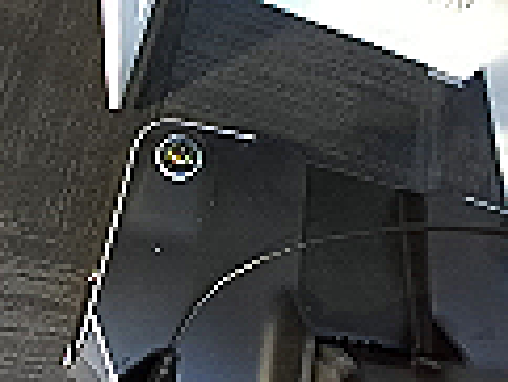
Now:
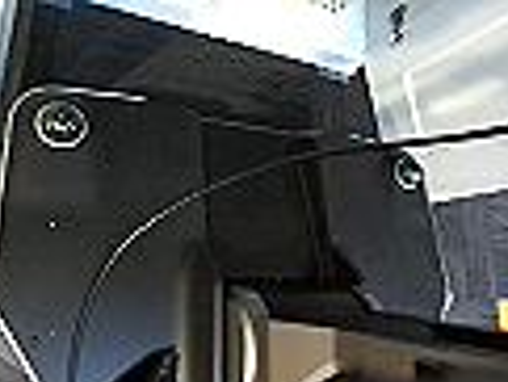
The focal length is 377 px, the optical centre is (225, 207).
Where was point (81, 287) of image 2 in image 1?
[175, 317]
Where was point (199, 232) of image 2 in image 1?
[292, 282]
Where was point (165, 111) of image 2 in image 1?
[275, 153]
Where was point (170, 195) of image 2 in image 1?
[268, 238]
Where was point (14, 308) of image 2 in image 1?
[114, 327]
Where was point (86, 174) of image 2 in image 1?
[193, 206]
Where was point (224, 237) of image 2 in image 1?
[316, 287]
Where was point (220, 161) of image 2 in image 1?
[320, 208]
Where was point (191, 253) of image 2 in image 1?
[282, 301]
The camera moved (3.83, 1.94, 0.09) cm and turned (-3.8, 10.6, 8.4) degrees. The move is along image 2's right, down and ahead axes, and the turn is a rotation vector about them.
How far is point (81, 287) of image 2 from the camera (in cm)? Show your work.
Match in image 1: (175, 317)
Lens distortion: small
Corrected for the turn = (175, 317) rotated by (3.8, -10.6, -8.4) degrees = (119, 305)
Parallax in x = 119 - 81 = 38 px
Pixels from centre = 119 - 225 = -106 px
Depth = (focal length * move right - pixels from centre * move ahead) / parallax = (377 * 3.83 - (-106) * 0.09) / 38 = (1443.91 - (-9.54)) / 38 = 1453.45 / 38 = 38.2 cm
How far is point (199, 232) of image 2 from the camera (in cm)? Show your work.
Match in image 1: (292, 282)
Lens distortion: small
Corrected for the turn = (292, 282) rotated by (3.8, -10.6, -8.4) degrees = (230, 250)
Parallax in x = 230 - 199 = 31 px
Pixels from centre = 230 - 225 = 5 px
Depth = (focal length * move right - pixels from centre * move ahead) / parallax = (377 * 3.83 - 5 * 0.09) / 31 = (1443.91 - 0.45) / 31 = 1443.46 / 31 = 46.6 cm
